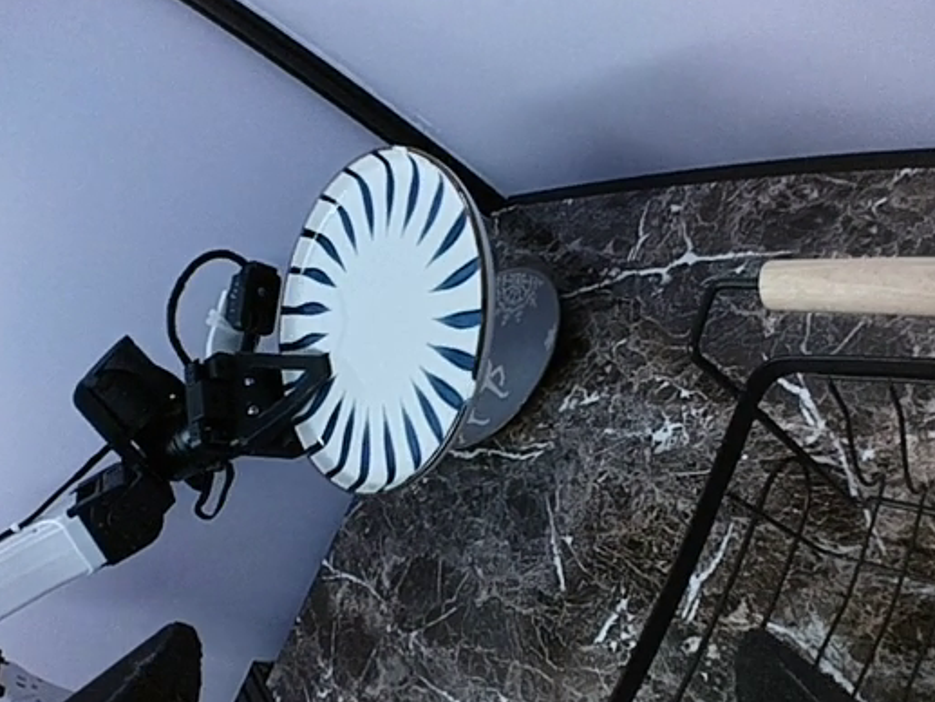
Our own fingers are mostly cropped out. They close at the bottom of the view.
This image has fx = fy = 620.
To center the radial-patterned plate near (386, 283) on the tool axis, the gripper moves 5 cm left and 3 cm down.
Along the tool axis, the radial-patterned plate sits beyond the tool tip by 28 cm.
